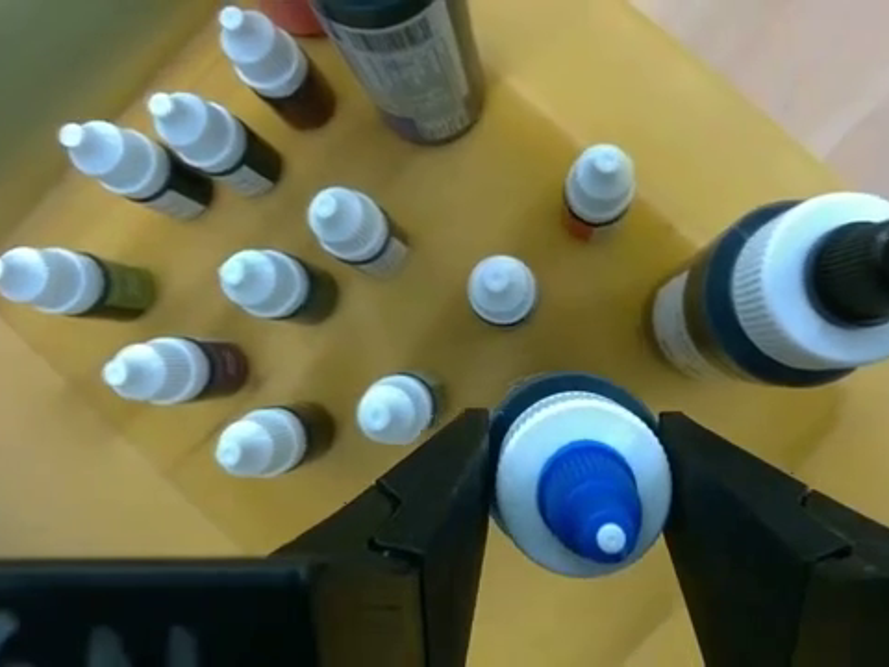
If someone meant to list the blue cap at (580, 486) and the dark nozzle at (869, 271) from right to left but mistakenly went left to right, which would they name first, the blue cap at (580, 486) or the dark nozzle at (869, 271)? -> the blue cap
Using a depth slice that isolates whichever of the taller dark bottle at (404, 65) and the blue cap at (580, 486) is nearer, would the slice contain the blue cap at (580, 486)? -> yes
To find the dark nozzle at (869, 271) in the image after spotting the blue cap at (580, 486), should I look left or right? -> right
